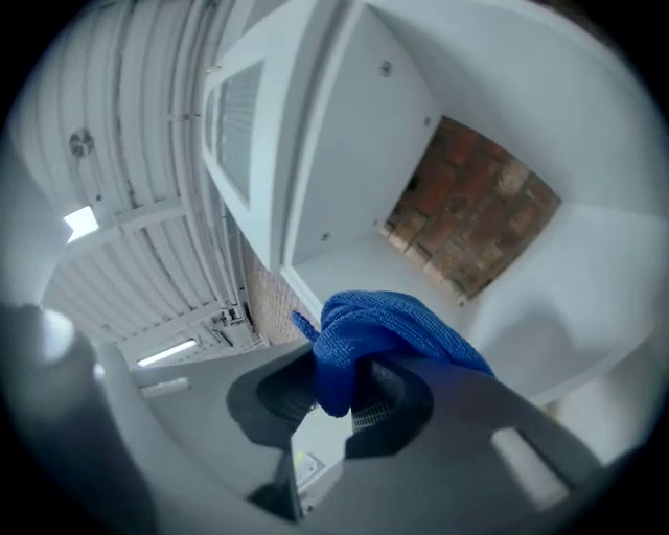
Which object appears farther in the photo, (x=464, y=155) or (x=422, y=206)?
(x=422, y=206)

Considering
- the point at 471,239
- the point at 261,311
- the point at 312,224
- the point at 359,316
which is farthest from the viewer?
the point at 261,311

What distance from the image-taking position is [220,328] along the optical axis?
8.405 feet

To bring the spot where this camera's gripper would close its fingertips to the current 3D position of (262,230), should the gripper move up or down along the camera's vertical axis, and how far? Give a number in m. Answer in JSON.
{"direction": "up", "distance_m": 0.093}

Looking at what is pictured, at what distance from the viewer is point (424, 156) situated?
10.93 inches

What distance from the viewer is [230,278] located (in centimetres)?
182.3

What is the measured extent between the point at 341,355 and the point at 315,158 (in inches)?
5.58

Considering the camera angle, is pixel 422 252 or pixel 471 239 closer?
pixel 471 239

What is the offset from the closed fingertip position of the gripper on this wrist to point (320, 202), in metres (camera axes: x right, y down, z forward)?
(-0.009, -0.116, 0.047)

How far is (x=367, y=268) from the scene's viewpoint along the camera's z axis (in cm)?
24.4

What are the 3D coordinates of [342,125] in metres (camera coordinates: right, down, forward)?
(0.005, -0.112, 0.104)

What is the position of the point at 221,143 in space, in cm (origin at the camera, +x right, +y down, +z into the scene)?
(-25.5, -26.8, 25.3)

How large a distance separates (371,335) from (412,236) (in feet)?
1.151

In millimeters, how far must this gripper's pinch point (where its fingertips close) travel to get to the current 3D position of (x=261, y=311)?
2164

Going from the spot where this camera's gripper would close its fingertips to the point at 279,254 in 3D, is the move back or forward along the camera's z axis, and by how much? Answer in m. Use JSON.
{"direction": "forward", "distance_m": 0.090}

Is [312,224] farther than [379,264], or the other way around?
[379,264]

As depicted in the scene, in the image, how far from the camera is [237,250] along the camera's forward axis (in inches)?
66.55

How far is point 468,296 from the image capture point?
313 mm

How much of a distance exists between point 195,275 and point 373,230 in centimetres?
223.8

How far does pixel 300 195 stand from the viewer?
5.36 inches

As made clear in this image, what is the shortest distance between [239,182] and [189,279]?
216.9 cm

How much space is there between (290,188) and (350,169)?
0.064m

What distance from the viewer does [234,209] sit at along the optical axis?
0.247 m

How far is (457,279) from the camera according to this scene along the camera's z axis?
0.324 m

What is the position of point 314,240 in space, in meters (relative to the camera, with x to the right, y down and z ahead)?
(-0.027, -0.029, 0.193)

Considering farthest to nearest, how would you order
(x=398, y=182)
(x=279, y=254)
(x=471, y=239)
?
1. (x=471, y=239)
2. (x=398, y=182)
3. (x=279, y=254)

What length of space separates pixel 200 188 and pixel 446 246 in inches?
62.08
